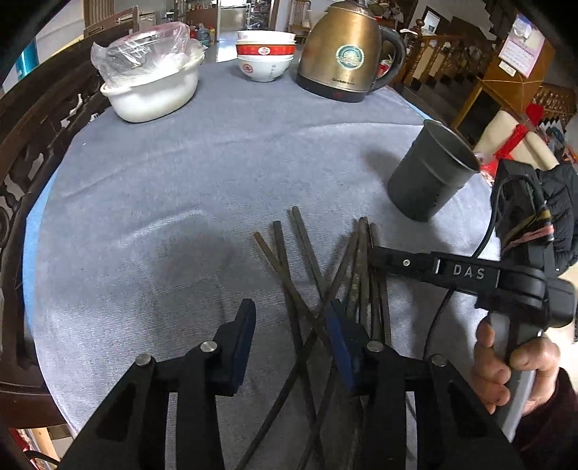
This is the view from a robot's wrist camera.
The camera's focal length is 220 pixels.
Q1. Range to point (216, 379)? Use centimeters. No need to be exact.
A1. 6

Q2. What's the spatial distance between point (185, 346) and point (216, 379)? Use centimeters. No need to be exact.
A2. 9

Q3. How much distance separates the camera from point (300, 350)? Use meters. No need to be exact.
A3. 0.14

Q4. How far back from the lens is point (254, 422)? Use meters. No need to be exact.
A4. 0.11

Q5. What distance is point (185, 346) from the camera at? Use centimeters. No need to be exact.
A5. 13

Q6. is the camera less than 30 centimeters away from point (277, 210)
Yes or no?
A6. Yes

